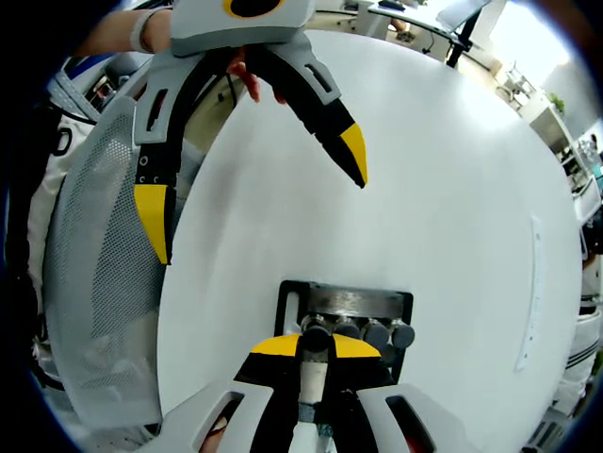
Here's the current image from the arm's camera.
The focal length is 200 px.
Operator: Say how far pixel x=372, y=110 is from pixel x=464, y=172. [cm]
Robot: 16.5 centimetres
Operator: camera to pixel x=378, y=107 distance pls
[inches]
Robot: 9.5 inches
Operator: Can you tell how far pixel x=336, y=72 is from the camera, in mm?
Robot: 261 millimetres
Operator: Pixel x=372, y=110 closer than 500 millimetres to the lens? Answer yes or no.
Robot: yes
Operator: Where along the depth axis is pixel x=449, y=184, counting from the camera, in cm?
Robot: 21.5 centimetres
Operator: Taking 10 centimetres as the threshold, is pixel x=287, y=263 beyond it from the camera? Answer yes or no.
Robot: yes
